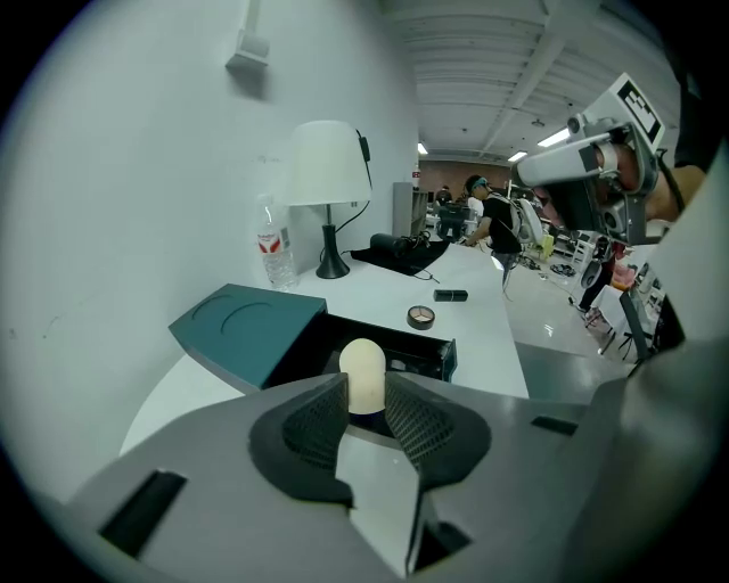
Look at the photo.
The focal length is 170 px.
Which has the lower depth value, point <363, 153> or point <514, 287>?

point <363, 153>

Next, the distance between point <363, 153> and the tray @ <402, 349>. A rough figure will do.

43 centimeters

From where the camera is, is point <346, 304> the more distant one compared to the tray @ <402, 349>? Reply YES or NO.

YES

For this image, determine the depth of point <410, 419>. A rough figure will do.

8 centimeters

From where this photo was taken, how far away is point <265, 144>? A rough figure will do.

29 centimeters

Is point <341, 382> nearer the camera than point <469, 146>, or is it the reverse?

point <341, 382>

